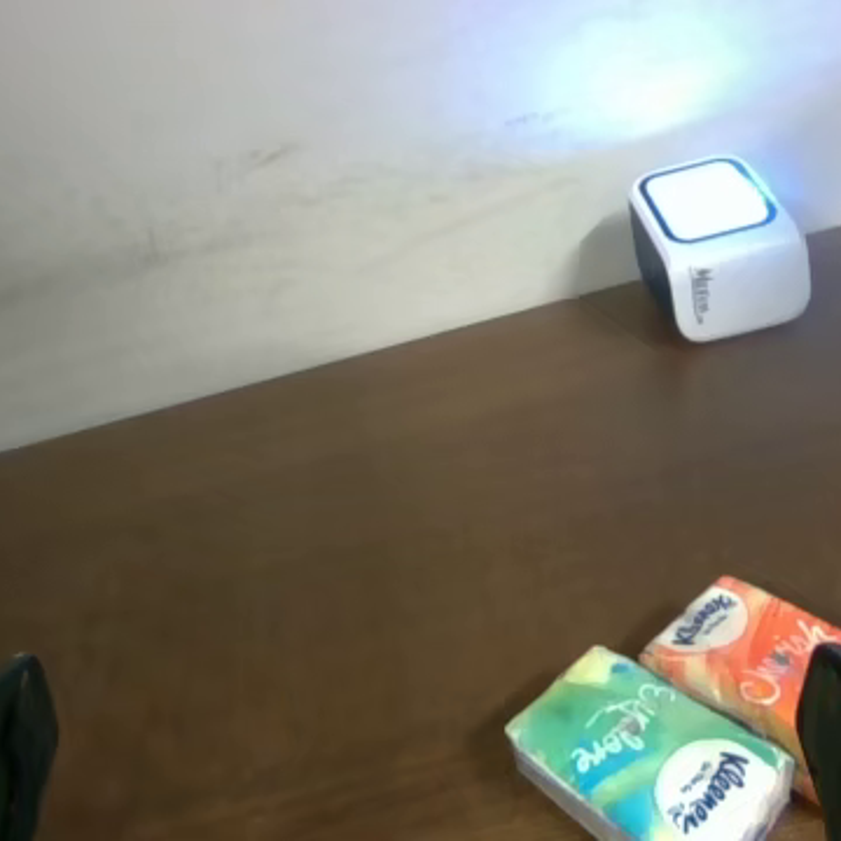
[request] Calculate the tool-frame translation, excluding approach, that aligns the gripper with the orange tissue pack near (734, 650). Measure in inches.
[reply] Move 4.2 inches to the right and 4.5 inches down.
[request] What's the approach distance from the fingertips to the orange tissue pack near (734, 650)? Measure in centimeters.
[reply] It's 13.1 centimeters.
